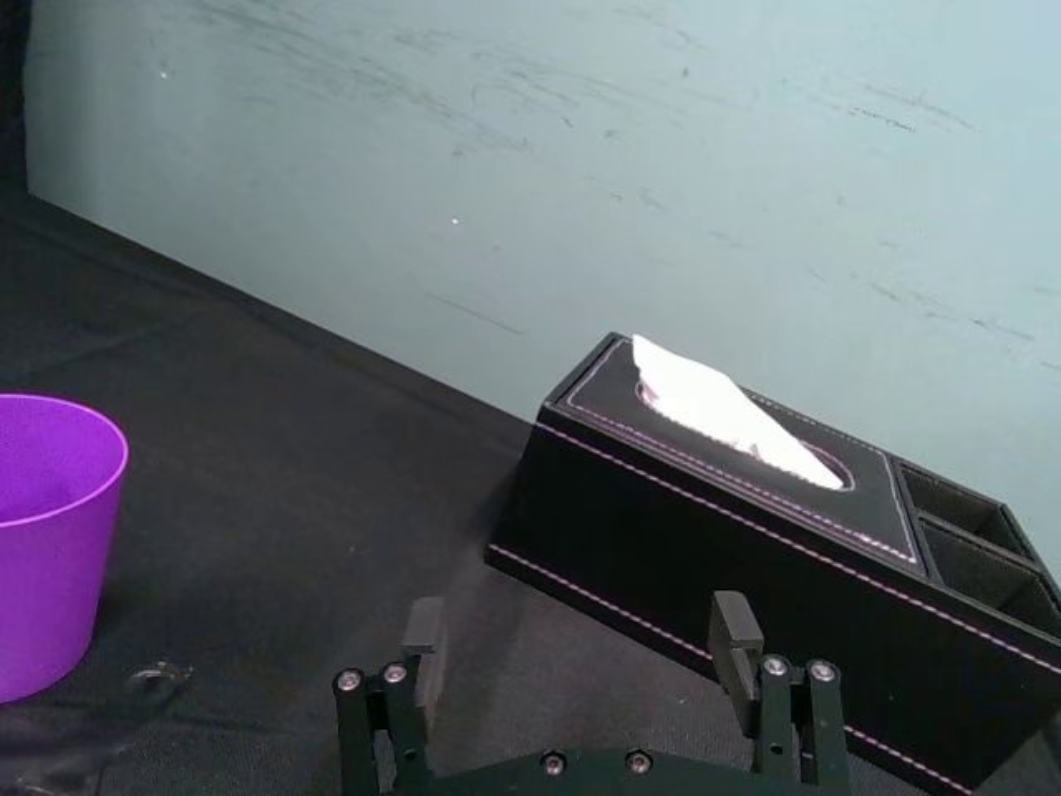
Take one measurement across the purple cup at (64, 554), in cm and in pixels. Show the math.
Physical size ≈ 9.0 cm
Endpoints: (64, 400), (64, 677)
Size in pixels = 677 - 400 = 277 px
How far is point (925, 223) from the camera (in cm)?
56.0
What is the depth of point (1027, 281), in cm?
55.2
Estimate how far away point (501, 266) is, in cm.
69.7
